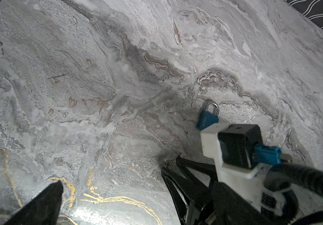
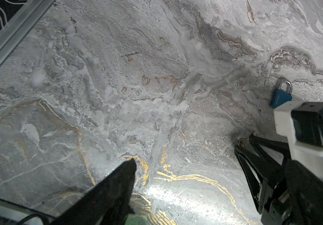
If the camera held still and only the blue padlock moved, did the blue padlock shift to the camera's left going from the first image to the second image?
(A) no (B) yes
A
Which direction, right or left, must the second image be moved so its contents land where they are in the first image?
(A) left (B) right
A
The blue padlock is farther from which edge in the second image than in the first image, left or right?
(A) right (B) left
B
